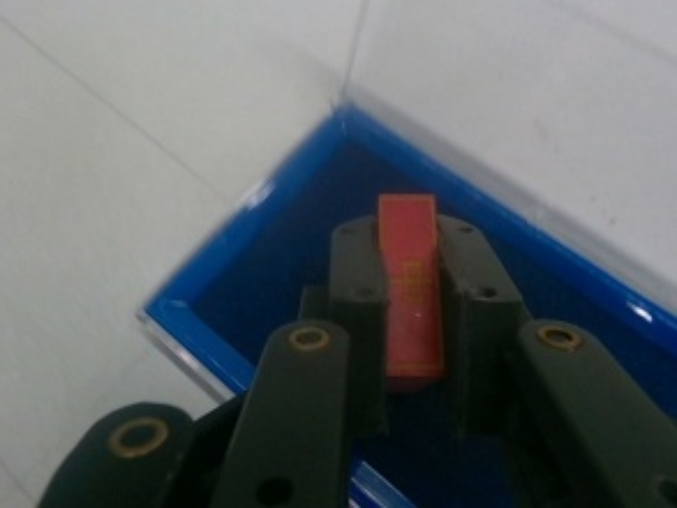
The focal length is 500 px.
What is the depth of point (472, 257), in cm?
8.8
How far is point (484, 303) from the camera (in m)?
0.07
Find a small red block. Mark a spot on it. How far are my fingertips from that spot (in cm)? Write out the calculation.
Where the fingertips would meet: pixel (397, 259), depth ≈ 11.2 cm
Small red block: pixel (412, 285), depth ≈ 9.1 cm
Forward = object depth − fingertip depth = 9.1 − 11.2 = -2.1 cm
Right of the fingertips ≈ 0.1 cm
Down from the fingertips ≈ 0.3 cm
Straight-line distance = √(forward² + right² + down²) = √((-2.1)² + 0.1² + 0.3²) = 2.1 cm
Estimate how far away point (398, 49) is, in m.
0.18
